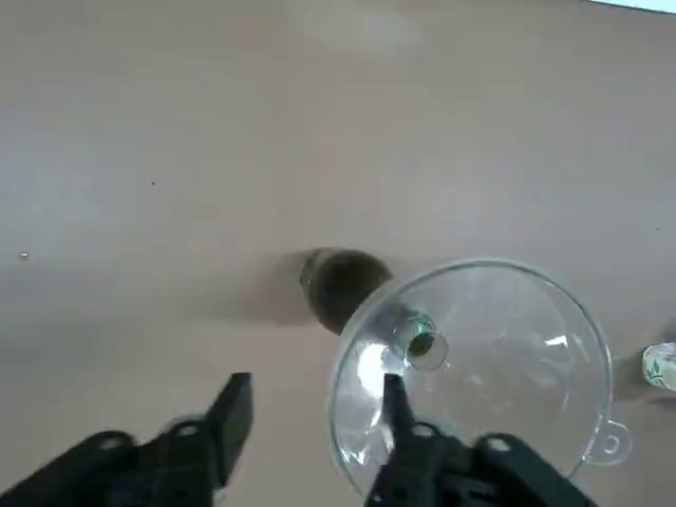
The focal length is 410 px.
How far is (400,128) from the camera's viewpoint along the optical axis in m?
0.527

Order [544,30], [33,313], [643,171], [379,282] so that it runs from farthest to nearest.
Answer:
[643,171]
[544,30]
[33,313]
[379,282]

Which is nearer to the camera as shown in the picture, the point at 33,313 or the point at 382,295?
the point at 382,295

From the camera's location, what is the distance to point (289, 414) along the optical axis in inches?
20.45

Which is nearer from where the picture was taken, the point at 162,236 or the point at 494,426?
the point at 494,426

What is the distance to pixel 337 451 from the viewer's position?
0.171 metres

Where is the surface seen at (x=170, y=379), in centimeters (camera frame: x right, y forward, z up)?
(-20.5, 49.3, -14.6)

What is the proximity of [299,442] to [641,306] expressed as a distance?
0.528 meters

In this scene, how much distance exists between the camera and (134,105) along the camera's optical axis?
0.473m

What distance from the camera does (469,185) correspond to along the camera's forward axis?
0.546 meters

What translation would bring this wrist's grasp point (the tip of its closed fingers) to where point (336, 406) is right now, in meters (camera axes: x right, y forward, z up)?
(0.007, 0.024, -0.014)

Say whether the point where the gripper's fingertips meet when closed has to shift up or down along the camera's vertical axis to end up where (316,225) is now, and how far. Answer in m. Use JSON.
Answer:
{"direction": "up", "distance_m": 0.093}

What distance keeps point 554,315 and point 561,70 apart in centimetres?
48.9

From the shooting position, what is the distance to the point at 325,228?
1.694ft

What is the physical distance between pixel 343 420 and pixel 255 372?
0.353 m

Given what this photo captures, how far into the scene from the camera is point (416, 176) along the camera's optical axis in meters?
0.533

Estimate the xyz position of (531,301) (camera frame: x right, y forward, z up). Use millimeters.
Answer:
(102, 217, -22)

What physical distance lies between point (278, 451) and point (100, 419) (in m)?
0.215

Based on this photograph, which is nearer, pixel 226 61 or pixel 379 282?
pixel 379 282

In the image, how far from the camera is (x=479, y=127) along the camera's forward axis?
0.544 metres

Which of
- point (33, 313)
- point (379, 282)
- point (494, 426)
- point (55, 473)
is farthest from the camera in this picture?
point (33, 313)

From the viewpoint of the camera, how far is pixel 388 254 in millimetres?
532

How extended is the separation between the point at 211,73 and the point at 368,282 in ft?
1.081

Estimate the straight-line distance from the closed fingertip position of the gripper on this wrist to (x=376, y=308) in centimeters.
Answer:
5.4

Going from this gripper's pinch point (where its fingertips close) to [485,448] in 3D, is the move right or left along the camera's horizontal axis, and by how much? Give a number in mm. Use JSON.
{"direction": "right", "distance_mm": 44}

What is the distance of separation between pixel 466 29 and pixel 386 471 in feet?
1.936

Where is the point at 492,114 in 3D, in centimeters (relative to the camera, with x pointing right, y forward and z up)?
(20.5, 54.6, 19.4)
